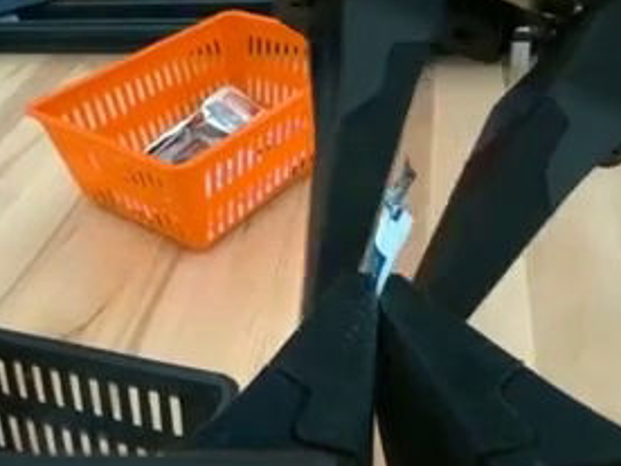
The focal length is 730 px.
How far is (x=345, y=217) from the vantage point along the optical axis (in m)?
0.13

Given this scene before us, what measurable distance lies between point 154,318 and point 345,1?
222 millimetres

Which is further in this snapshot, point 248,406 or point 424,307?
point 424,307

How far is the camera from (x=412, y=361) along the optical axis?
0.264ft

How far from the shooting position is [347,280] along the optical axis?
0.10 meters

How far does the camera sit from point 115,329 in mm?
315

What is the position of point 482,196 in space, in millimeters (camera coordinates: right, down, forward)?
(30, -7, 129)

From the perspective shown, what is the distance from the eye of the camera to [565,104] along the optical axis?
12.9 cm

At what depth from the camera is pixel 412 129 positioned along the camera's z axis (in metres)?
0.43

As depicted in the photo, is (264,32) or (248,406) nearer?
(248,406)

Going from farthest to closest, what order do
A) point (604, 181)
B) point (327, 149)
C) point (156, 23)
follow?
point (156, 23) → point (604, 181) → point (327, 149)

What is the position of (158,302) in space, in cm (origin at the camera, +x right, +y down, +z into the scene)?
(-6.8, 3.1, 32.8)

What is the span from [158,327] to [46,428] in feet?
0.25

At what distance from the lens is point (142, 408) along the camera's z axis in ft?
0.75

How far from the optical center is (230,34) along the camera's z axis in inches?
17.97

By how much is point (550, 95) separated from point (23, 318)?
0.27 metres

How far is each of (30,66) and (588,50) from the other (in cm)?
51.0

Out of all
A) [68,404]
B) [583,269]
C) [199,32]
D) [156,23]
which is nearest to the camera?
[68,404]

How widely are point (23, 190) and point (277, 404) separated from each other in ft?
1.25

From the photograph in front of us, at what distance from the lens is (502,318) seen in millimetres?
305

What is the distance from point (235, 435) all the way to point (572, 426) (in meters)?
0.03

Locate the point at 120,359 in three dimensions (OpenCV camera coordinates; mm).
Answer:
(-58, 38, 225)

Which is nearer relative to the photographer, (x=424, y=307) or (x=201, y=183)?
(x=424, y=307)
